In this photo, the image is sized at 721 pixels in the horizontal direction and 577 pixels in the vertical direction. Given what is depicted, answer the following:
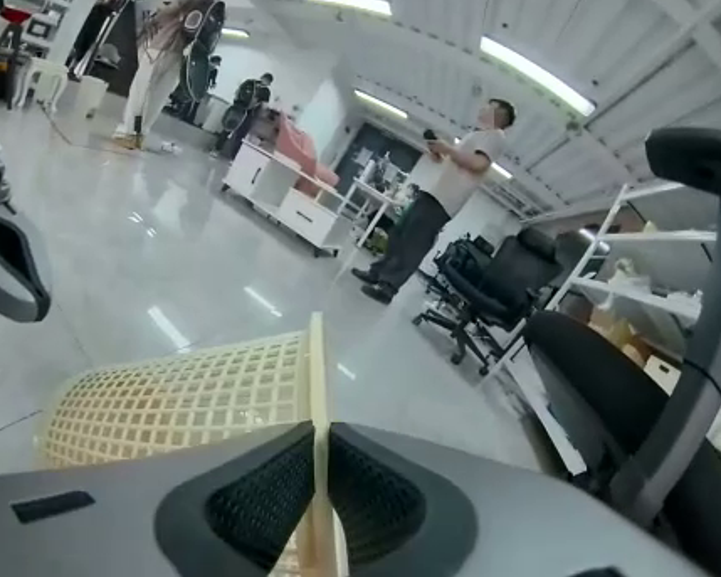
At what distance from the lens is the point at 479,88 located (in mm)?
3041

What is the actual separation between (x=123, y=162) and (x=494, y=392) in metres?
2.916

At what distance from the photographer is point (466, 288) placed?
161.3 cm

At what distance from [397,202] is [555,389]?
338.7 cm

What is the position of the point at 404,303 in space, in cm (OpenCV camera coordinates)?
(38.1, 12.9, 219.9)

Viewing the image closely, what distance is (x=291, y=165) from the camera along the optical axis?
64.37 inches

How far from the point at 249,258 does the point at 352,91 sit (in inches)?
225.06

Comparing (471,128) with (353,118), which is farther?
(353,118)

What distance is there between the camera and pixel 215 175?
7.294 feet

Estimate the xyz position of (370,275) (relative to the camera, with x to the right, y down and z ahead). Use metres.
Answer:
(0.076, -0.102, 1.907)

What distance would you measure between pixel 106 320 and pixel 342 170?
592.8 cm

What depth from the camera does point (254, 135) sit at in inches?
162.65

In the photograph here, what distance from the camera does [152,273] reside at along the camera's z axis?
55.8 cm

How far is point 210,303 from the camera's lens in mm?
626

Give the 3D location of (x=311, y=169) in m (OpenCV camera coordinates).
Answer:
(-0.424, -1.096, 2.172)

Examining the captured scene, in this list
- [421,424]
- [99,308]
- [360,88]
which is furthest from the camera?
[360,88]

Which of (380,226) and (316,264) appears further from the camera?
(380,226)

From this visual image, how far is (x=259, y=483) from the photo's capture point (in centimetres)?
6.6

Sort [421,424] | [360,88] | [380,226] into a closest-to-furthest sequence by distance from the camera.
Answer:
[421,424] → [380,226] → [360,88]

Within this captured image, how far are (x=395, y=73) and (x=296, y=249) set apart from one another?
4.396 m

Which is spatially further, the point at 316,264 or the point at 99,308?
the point at 316,264

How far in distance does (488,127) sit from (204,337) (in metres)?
1.875

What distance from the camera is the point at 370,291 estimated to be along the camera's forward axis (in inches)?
67.27
